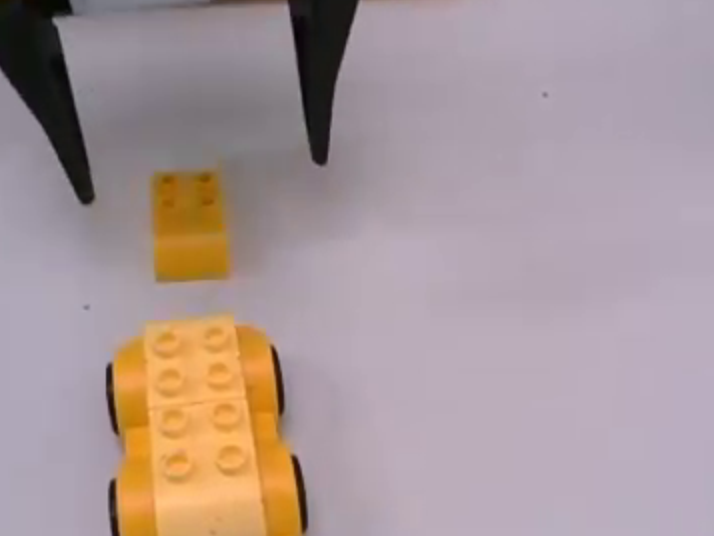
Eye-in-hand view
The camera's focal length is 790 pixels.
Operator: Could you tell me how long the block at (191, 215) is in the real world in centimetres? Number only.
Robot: 4.8
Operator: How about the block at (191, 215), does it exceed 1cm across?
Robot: Yes.
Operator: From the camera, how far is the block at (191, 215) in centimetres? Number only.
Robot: 33.3
